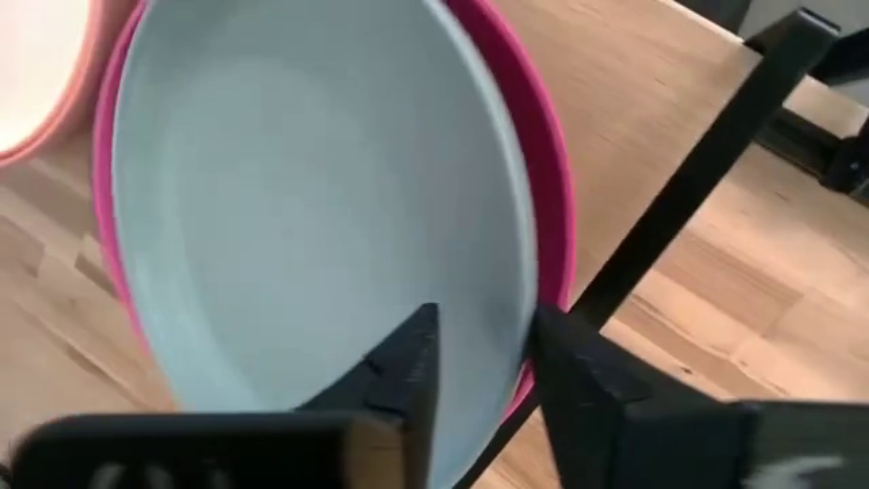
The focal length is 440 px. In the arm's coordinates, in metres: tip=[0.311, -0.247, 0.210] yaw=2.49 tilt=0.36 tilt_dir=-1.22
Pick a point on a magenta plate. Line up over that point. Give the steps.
Magenta plate: at (551, 204)
Spot straight below the gripper: (489, 313)
Offset right in the picture ≈ 0.013 m
Offset up in the picture ≈ 0.026 m
Picture right, in the arm's axes = (cos(yaw), sin(yaw)) = (cos(2.49), sin(2.49)) = (-0.795, 0.606)
Picture up, in the arm's axes = (-sin(yaw), cos(yaw)) = (-0.606, -0.795)
Move = offset right × picture right + offset up × picture up = 0.013 × (-0.795, 0.606) + 0.026 × (-0.606, -0.795) = (-0.026, -0.013) m
Goal = tip + move = (0.311, -0.247) + (-0.026, -0.013) = (0.285, -0.260) m
Distance to move = √((-0.026)² + (-0.013)²) = 0.029 m
Lined up before the move (within 0.02 m)? 0.029 ≥ 0.02, so no
